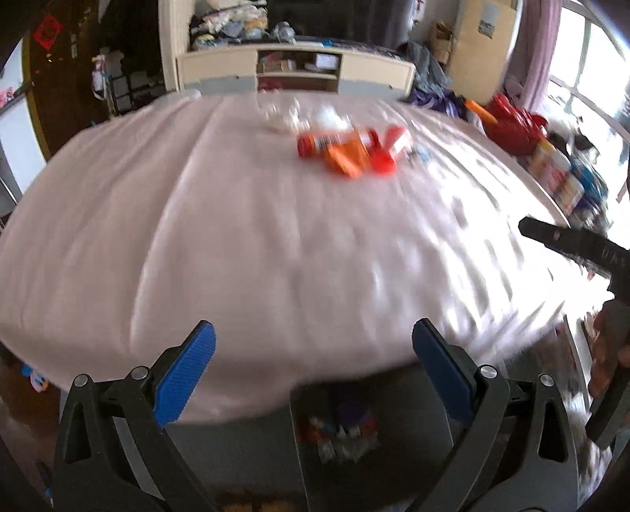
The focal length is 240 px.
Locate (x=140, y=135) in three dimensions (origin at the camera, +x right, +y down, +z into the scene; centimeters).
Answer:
(-28.5, -19.2, 28.3)

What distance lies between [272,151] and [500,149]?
0.500 metres

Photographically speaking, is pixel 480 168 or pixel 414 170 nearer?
pixel 414 170

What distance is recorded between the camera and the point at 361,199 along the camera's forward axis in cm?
21.6

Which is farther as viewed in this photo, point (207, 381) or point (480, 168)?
point (480, 168)

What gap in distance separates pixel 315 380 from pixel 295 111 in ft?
0.949

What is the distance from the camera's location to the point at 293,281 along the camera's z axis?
0.155 metres

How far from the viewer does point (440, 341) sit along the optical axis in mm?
83

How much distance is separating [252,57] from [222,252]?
1.452 metres

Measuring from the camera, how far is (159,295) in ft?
0.440

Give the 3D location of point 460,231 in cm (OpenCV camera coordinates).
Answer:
(14.1, -2.1, 20.6)

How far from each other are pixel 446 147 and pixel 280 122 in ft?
0.897

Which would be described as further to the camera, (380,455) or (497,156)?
(497,156)

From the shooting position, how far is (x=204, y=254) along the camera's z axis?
0.159m

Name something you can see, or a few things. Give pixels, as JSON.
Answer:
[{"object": "bin", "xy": [394, 445]}]

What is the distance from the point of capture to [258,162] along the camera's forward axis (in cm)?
23.7

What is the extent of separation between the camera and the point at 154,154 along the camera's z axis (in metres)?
0.241

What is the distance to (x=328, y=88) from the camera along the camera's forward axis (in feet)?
4.261
